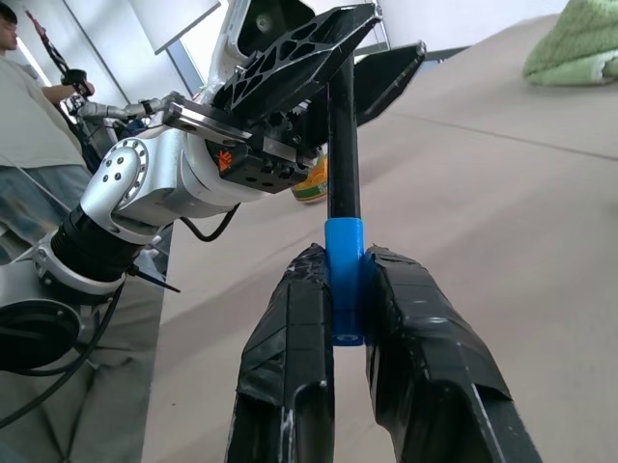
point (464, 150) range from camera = 374 mm.
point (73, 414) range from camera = 801 mm.
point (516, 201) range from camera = 273 mm.
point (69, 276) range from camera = 262 mm.
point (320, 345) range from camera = 60 mm.
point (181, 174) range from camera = 219 mm.
